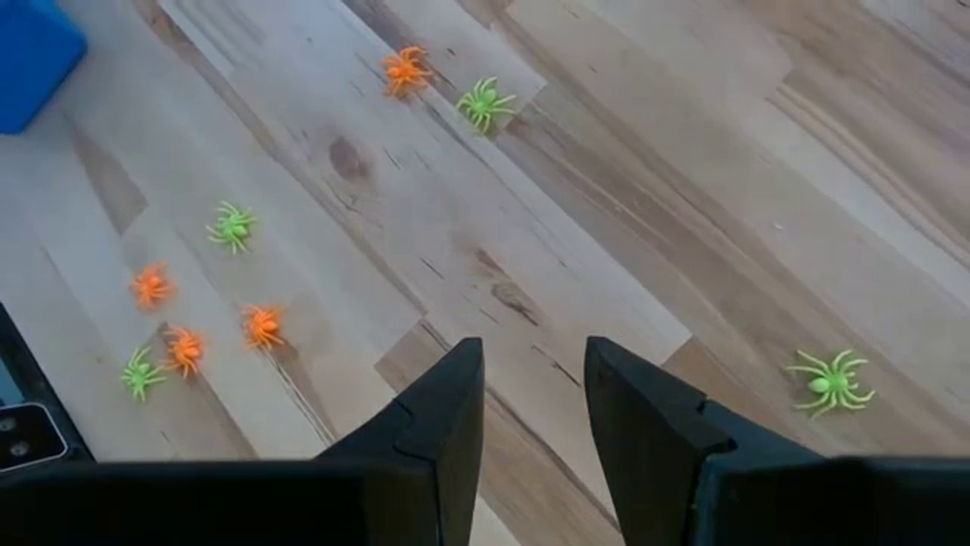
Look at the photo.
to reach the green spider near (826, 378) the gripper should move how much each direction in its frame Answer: right by 5.4 inches, then down by 2.5 inches, then forward by 3.6 inches
